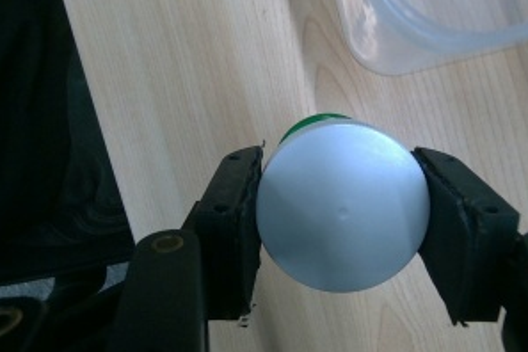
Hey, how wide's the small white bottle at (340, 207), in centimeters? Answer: about 3.9 centimeters
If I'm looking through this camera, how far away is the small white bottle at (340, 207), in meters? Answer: about 0.086 meters
